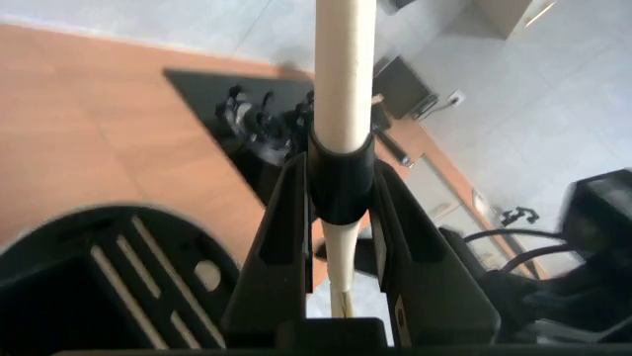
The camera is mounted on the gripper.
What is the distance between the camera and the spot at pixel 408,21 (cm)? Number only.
144.6

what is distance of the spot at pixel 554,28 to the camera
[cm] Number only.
166.4

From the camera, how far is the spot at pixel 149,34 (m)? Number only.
0.647

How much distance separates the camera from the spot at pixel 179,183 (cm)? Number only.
50.2

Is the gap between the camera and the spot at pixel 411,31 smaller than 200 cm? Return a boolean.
True

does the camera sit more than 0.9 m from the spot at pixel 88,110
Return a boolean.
False

